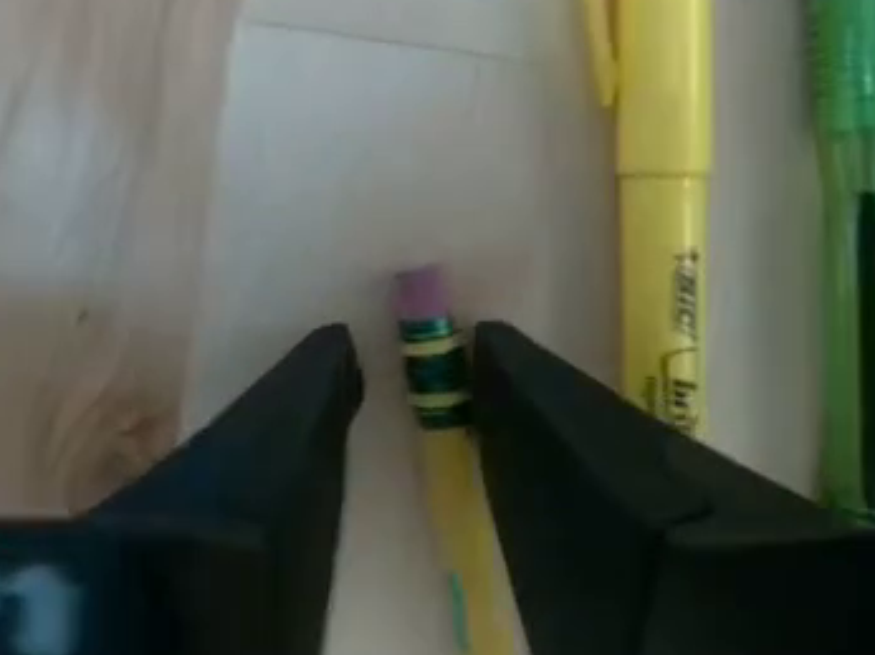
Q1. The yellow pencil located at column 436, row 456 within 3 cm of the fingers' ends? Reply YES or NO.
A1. YES

